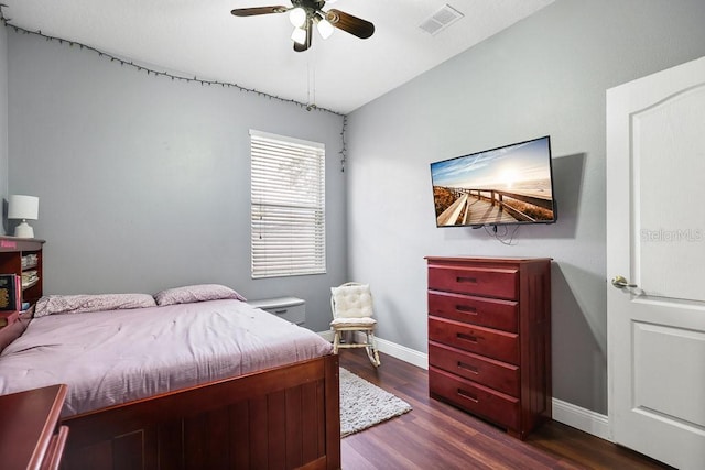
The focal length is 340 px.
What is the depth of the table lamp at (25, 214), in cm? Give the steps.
Edge pixels: (23, 195), (23, 238)
Real span: about 31.1 cm
Apparent span = 238 - 195 = 43 px
Distance = focal length * real span / apparent span = 340 * 31.1 / 43 = 245.9 cm
